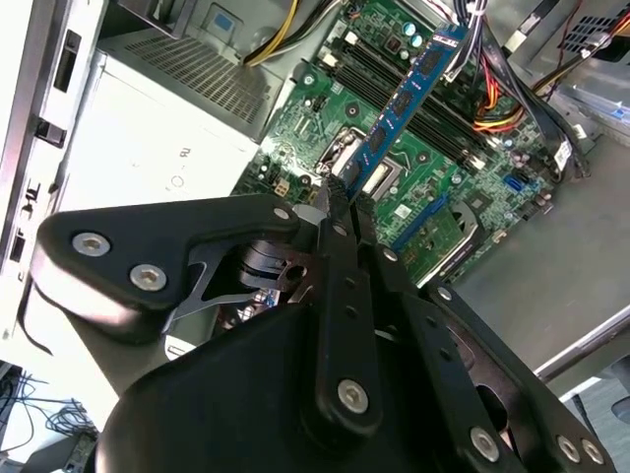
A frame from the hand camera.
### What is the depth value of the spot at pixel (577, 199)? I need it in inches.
13

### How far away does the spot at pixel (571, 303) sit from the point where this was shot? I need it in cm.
29

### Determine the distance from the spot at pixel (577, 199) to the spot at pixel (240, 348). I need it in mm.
352

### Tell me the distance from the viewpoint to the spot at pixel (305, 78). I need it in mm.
307

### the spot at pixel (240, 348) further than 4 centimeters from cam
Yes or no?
Yes.

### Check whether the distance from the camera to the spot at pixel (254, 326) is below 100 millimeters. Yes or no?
Yes.

